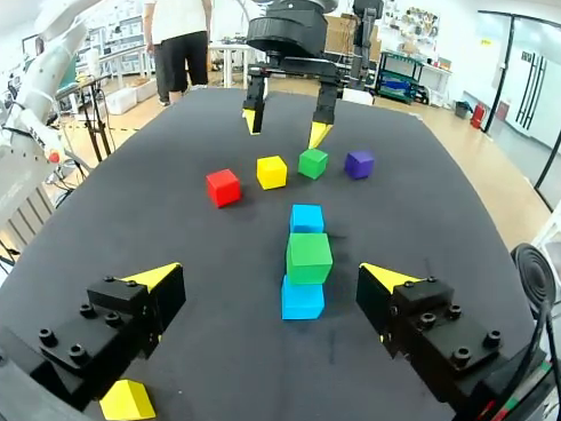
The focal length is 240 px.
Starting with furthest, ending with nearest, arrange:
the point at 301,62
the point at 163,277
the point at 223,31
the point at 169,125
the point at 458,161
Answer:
the point at 223,31
the point at 458,161
the point at 169,125
the point at 301,62
the point at 163,277

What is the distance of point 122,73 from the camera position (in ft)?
11.674

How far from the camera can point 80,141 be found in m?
1.851

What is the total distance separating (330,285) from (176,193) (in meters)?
0.218

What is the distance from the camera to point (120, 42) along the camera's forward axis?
3.220 metres

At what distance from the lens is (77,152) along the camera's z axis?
66.91 inches

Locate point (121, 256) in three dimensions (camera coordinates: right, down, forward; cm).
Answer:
(-16.8, 5.4, 21.5)

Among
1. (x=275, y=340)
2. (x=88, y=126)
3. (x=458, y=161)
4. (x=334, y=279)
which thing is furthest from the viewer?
(x=458, y=161)

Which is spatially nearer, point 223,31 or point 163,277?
point 163,277

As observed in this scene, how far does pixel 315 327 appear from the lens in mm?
188

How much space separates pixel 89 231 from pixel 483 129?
4.883 m

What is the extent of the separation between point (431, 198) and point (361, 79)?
2440 mm

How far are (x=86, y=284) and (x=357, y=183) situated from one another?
36.8 centimetres

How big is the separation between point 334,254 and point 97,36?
458.6 centimetres

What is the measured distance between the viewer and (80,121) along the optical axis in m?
2.182

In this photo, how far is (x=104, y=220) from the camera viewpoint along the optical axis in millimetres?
246

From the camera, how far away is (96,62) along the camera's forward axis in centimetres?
86.9

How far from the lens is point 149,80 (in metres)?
2.650

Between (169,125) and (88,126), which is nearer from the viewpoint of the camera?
(169,125)

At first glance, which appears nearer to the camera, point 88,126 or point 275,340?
point 275,340

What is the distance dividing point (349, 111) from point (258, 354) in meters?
0.559

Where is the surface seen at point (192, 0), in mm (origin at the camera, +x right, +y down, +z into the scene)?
(-621, -1430, 1113)

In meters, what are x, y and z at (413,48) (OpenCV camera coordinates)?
(2.411, -2.805, 3.110)
